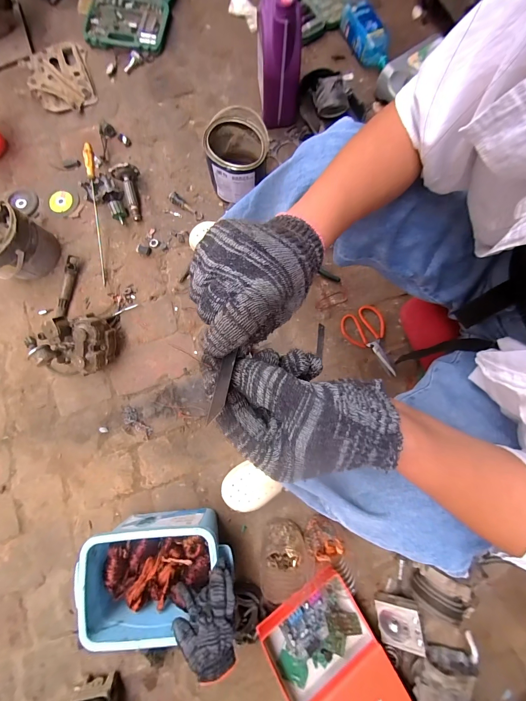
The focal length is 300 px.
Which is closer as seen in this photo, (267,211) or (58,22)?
(267,211)

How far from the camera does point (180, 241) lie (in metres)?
0.81

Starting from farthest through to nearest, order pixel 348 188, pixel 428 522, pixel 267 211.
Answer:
pixel 267 211 → pixel 428 522 → pixel 348 188

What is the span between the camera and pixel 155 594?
651mm

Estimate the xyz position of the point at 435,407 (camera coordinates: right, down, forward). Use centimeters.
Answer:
(21.6, 6.9, 37.9)

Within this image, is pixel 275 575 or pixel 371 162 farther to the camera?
pixel 275 575

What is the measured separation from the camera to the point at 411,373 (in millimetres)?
776

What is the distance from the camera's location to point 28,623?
71.5cm

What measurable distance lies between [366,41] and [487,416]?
112.5 centimetres

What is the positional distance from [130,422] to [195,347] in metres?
0.25

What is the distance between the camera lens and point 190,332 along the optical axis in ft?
2.65

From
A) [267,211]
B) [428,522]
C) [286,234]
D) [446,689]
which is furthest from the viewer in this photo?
[446,689]

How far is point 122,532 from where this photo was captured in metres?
0.62

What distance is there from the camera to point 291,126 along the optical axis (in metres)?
0.83

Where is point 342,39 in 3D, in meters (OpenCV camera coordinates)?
(0.246, -0.966, 0.857)

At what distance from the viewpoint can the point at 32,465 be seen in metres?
0.75

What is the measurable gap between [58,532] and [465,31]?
3.512ft

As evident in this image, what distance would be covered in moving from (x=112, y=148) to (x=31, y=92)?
25.2 cm

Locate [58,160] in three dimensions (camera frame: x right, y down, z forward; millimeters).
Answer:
(-592, -556, 822)

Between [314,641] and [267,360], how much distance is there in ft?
2.47

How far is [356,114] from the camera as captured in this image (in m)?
0.83

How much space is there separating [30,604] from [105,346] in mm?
607
